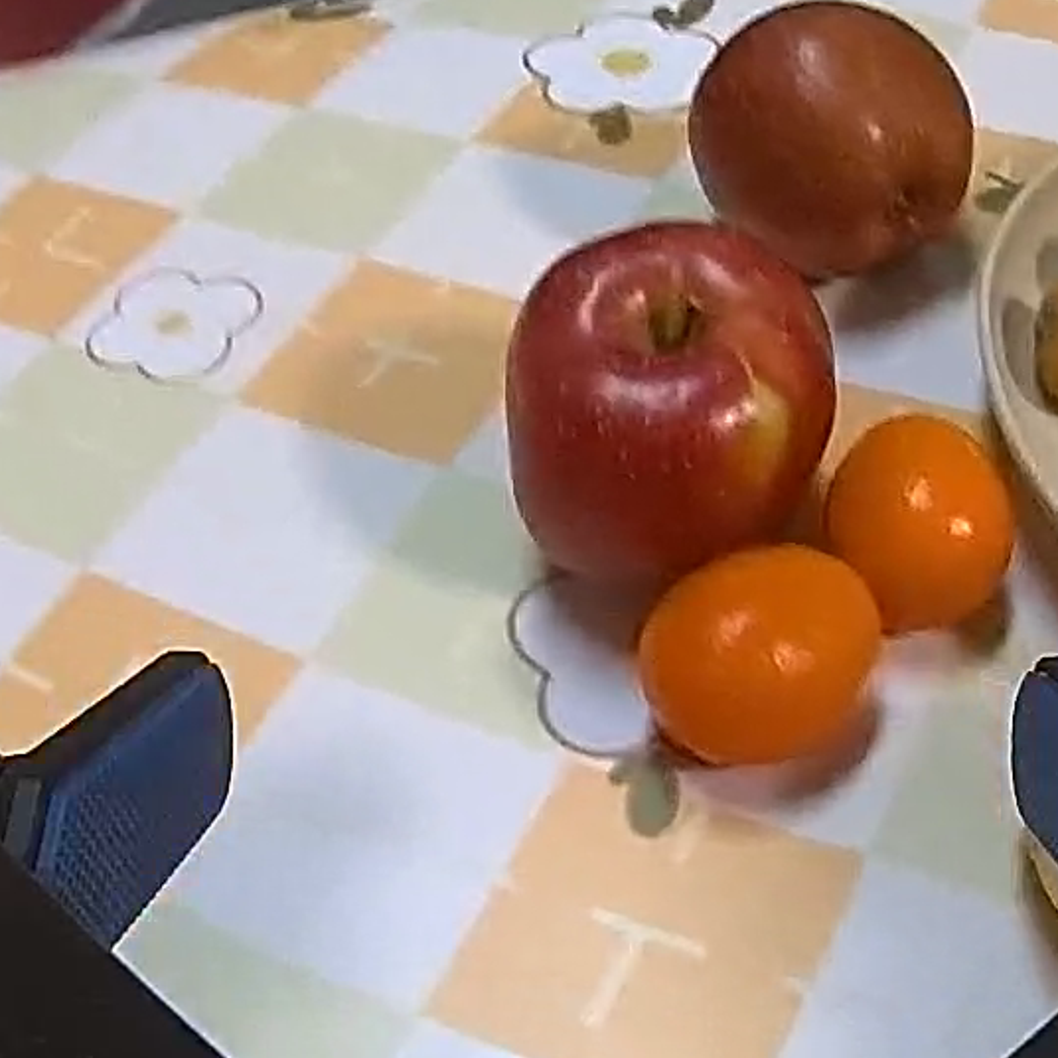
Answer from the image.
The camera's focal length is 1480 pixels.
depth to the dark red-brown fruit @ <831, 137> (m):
0.313
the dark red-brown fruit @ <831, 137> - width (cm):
6.3
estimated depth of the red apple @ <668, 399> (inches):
9.7
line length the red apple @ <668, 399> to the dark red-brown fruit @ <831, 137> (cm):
9.3
